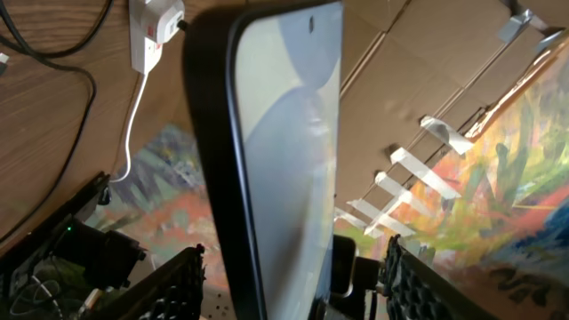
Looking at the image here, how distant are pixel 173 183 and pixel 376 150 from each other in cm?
79.1

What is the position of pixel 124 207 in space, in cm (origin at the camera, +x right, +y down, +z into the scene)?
(-68.8, 20.1, 123.2)

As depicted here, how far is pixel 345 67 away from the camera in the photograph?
2.879 feet

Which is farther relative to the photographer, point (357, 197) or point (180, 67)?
point (357, 197)

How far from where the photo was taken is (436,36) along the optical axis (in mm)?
822

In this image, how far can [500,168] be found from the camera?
102.9 cm

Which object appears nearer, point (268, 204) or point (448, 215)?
point (268, 204)

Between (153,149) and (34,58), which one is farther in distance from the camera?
(153,149)

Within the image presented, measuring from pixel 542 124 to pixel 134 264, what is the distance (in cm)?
121.4

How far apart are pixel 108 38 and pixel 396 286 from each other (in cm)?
44.6

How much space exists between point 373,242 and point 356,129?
556 millimetres

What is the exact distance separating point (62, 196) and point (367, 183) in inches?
36.45

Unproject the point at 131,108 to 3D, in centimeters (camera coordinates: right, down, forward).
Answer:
(-31.0, -10.6, 57.8)

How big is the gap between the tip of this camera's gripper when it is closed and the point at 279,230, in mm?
30

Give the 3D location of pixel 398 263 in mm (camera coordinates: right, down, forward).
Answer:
(33, 30, 84)

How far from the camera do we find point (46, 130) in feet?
1.174

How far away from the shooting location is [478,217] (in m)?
1.150

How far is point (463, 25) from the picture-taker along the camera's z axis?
803 mm

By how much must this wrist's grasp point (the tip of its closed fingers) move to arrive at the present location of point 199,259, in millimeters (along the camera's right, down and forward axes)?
(-25, -4, -8)

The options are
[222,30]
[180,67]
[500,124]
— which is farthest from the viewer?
[500,124]

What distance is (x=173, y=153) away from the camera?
1080 millimetres

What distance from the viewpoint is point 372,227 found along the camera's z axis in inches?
47.77

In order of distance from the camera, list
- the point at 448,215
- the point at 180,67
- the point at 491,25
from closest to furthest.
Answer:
the point at 180,67 → the point at 491,25 → the point at 448,215

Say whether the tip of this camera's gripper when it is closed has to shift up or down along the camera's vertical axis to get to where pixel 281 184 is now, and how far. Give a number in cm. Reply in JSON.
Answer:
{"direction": "up", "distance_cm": 2.8}

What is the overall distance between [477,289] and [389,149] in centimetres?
91.1

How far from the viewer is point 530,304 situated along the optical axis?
1.370 meters

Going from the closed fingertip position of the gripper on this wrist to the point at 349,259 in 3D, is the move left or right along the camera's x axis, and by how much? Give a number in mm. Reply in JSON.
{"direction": "right", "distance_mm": 49}
